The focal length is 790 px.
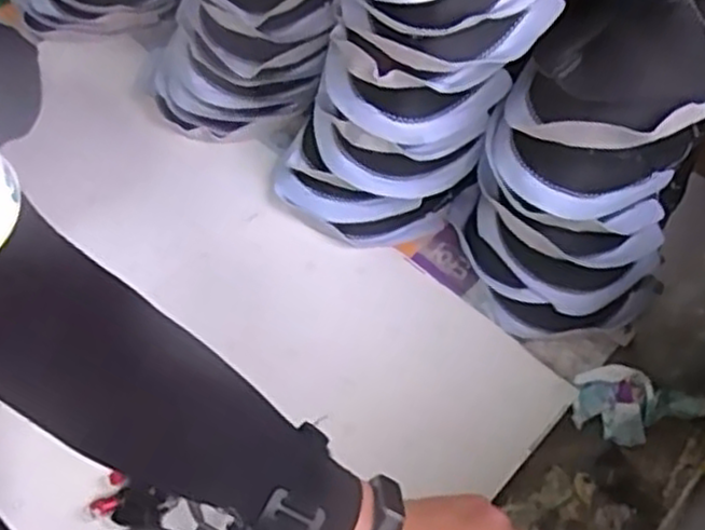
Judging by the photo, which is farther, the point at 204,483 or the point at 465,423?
the point at 465,423

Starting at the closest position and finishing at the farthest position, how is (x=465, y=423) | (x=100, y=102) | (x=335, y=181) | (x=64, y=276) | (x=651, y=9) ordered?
(x=64, y=276), (x=651, y=9), (x=465, y=423), (x=335, y=181), (x=100, y=102)

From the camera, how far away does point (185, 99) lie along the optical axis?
3.168 ft

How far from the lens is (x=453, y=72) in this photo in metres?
0.725

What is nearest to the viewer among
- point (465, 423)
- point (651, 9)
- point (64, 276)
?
point (64, 276)

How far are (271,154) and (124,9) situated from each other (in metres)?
0.296

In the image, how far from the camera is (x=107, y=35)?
3.478 ft

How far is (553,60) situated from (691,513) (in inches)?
16.99

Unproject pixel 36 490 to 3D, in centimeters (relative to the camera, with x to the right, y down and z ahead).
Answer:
(-28.4, 20.2, 73.3)

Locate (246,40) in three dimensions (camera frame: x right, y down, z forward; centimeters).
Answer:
(-12.3, -26.0, 91.5)

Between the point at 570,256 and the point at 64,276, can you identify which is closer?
the point at 64,276

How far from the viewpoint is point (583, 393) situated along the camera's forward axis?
79.2 cm

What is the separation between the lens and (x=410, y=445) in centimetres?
74.7

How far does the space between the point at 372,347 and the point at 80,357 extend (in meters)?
0.403

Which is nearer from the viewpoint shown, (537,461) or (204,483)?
(204,483)

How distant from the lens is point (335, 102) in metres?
0.821

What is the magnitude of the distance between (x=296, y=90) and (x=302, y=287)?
0.251 meters

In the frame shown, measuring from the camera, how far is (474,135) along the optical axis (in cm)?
84.4

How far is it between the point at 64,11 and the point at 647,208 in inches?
30.91

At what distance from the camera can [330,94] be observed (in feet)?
2.688

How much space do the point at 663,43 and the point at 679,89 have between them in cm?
4.2

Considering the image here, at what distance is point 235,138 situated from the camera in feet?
3.188

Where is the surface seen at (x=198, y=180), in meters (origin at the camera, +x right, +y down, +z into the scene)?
(-0.182, -0.100, 0.945)
